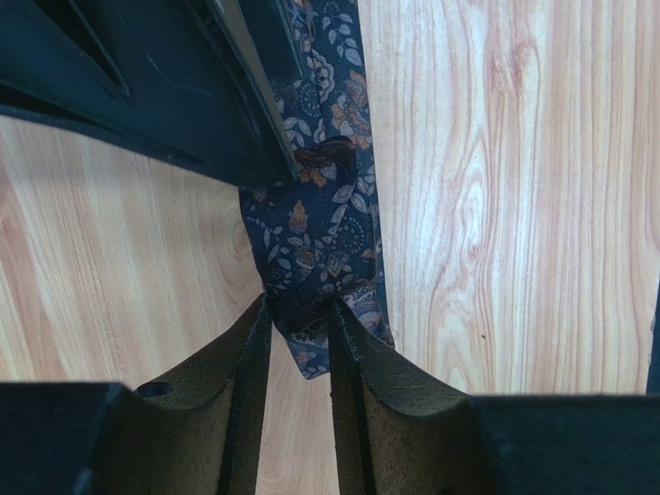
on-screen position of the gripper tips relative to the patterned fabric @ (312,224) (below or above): below
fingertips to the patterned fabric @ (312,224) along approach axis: 1.3 centimeters
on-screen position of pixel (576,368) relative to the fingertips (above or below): below
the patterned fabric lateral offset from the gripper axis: right by 0.4 centimeters
